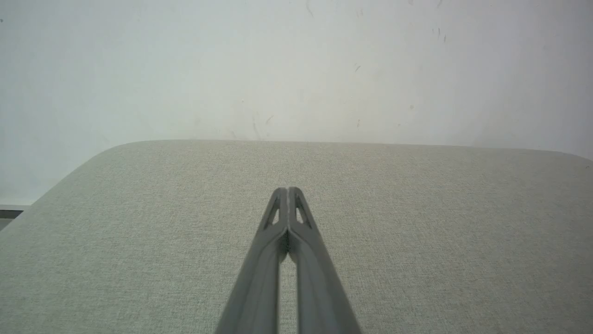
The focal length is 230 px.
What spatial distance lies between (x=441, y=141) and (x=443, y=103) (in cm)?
11.4

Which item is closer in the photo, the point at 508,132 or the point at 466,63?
the point at 466,63

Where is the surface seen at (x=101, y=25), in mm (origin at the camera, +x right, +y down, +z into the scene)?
(-397, -281, 450)

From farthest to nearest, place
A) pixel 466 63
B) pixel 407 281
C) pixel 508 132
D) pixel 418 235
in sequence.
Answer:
pixel 508 132 > pixel 466 63 > pixel 418 235 > pixel 407 281

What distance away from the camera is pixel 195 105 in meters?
0.554

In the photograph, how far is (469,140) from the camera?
621mm

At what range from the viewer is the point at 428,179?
1.070ft

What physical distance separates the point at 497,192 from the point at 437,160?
4.03 inches

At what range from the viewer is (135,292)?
18.2cm

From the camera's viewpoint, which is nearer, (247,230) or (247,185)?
(247,230)

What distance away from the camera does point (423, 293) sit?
18.6 cm

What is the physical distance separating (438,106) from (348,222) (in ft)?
1.598

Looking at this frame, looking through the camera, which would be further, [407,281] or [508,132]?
[508,132]

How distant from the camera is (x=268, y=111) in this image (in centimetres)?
56.6

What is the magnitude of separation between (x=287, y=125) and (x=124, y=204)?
39.2 centimetres

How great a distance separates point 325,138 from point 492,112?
443 mm

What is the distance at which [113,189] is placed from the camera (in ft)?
0.998

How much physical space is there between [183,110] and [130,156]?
0.208m

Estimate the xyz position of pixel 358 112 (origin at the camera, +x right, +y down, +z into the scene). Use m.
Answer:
(0.161, -0.123, 0.571)

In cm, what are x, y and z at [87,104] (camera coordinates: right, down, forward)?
(-50.6, -14.0, 54.2)

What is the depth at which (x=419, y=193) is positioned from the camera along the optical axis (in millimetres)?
296

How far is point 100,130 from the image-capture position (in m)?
0.581

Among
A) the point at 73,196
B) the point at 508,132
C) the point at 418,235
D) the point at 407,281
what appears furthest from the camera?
the point at 508,132
